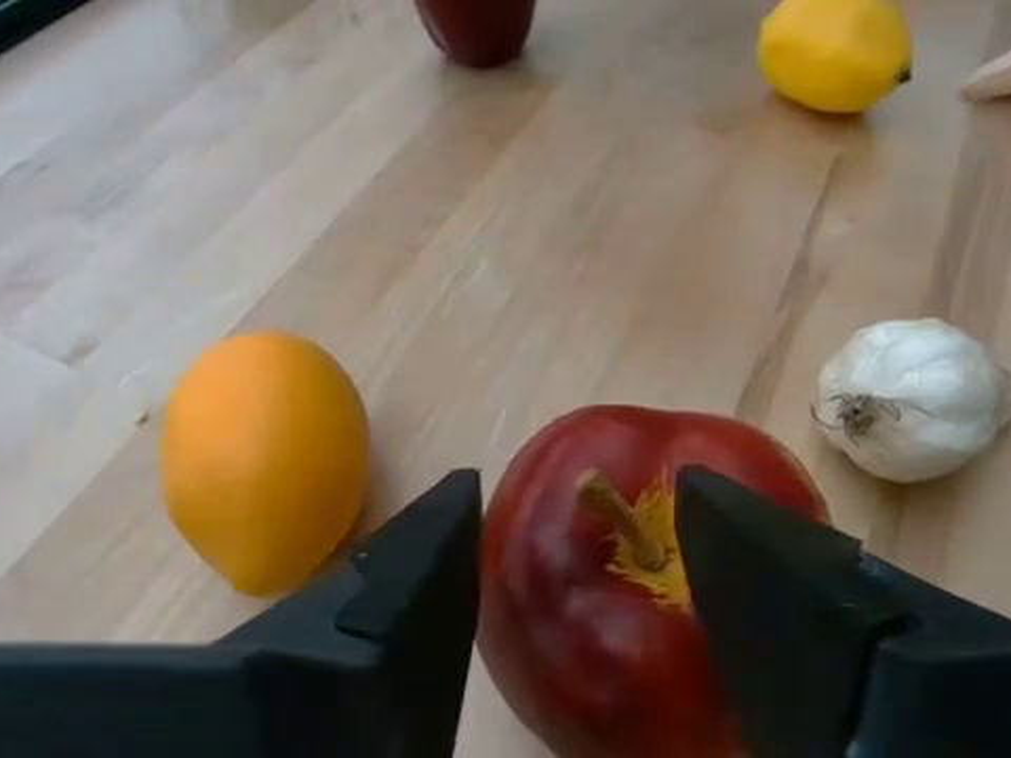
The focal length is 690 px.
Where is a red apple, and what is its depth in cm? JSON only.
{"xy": [592, 641], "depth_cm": 10.9}
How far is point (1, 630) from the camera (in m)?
0.204
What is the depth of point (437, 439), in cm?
23.0
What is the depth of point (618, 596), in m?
0.112
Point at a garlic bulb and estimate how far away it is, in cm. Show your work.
Pixel: (919, 399)
Opposite edges: (858, 462), (968, 335)
Size in pixels = sqrt((968 - 858)^2 + (462 - 335)^2) = 168 px
True size: about 4.4 cm
Depth = focal length * true size / size in pixels = 690 * 4.4 / 168 = 18.1 cm
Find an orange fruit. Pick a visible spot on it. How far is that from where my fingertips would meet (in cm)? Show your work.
Where the fingertips would meet: pixel (573, 506), depth: about 11.0 cm
Orange fruit: pixel (264, 443), depth: about 17.4 cm
Ahead = object depth - fingertip depth = 17.4 - 11.0 = 6.4 cm
Right of the fingertips: about -7.3 cm
Down from the fingertips: about -0.5 cm
Total distance = sqrt(ahead^2 + right^2 + down^2) = sqrt(6.4^2 + (-7.3)^2 + (-0.5)^2) = 9.7 cm
